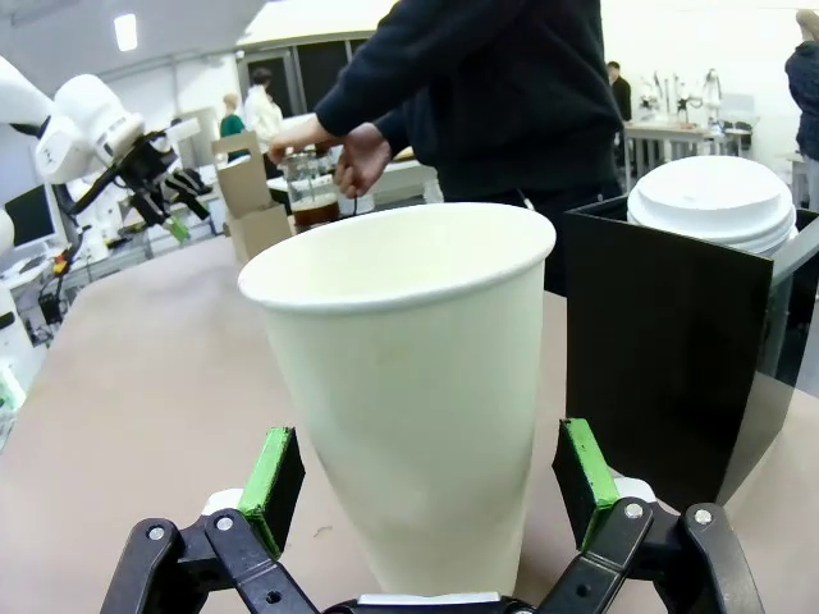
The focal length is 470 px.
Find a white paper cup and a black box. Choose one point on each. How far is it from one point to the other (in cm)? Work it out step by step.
White paper cup: pixel (410, 385), depth ~ 9.5 cm
Black box: pixel (666, 347), depth ~ 18.8 cm
Offset across the image ~ 11.5 cm
Depth offset = 18.8 - 9.5 = 9.3 cm
Straight-line distance = sqrt(offset across the image**2 + depth offset**2) = sqrt(11.5**2 + 9.3**2) = 14.8 cm
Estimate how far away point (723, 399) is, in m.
0.165
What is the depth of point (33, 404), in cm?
42.3
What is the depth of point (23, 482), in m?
0.292
